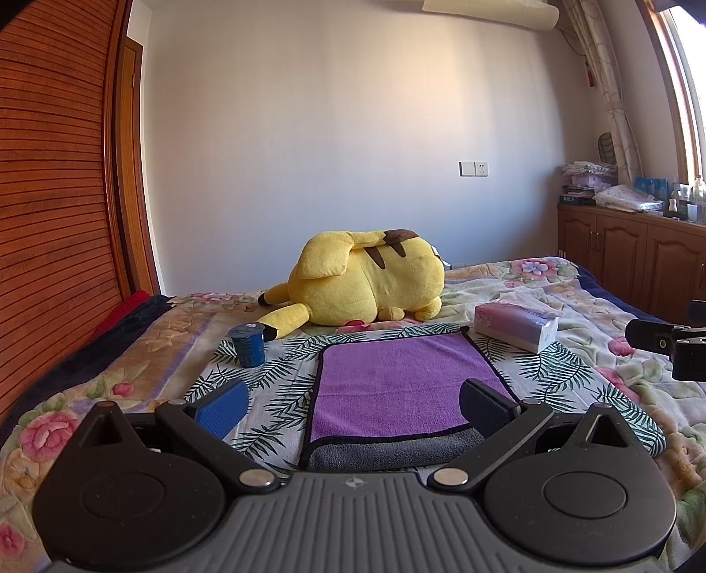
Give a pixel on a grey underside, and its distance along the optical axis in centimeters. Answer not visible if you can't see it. x=397, y=454, 31.8cm
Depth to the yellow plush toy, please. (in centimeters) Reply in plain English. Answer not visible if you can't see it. Depth: 75.5cm.
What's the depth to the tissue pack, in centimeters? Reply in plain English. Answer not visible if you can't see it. 54.0cm or so.
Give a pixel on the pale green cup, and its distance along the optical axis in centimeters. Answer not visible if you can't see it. not visible
